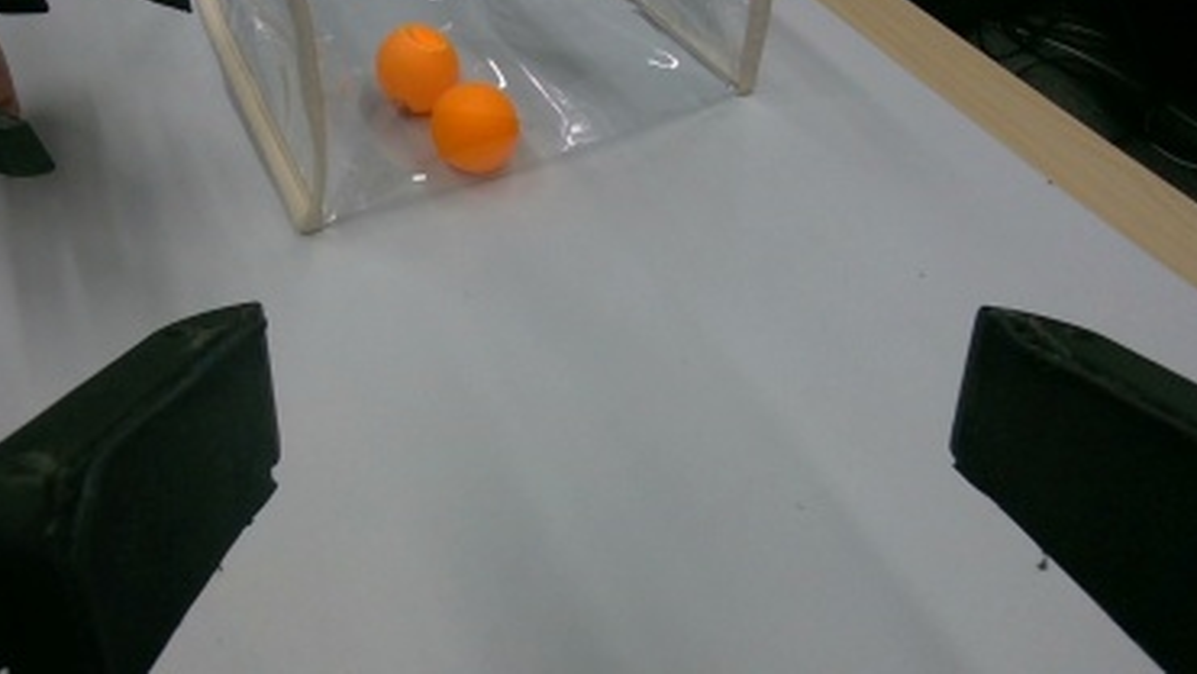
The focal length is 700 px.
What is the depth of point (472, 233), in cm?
30.7
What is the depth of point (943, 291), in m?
0.31
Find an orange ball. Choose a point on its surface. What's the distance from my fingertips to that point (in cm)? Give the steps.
Where the fingertips would meet: pixel (609, 327), depth ≈ 11.2 cm
Orange ball: pixel (421, 59), depth ≈ 32.6 cm
Forward = object depth − fingertip depth = 32.6 − 11.2 = 21.4 cm
Right of the fingertips ≈ -7.1 cm
Down from the fingertips ≈ -11.2 cm
Total distance = √(forward² + right² + down²) = √(21.4² + (-7.1)² + (-11.2)²) = 25.2 cm
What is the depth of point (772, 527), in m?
0.24
